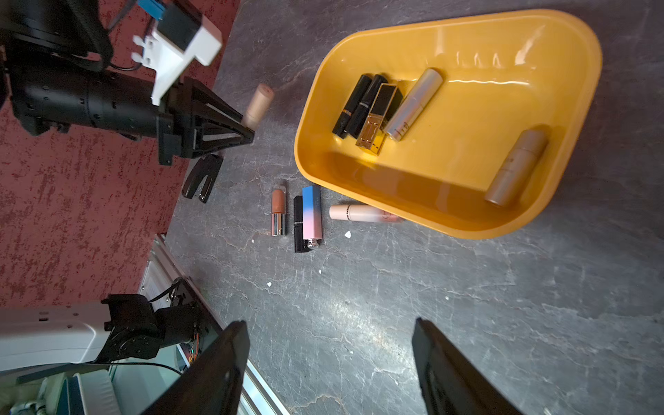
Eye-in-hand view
[request] Left or right of the gripper: the pale tube at <359, 213>? Answer in JSON.
[reply] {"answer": "right"}
[request] Along the approach vector, what's the offset from the TCP to the pale tube at <359, 213>? Report lengths in centimetres. Answer in JSON.
[reply] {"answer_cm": 18.2}
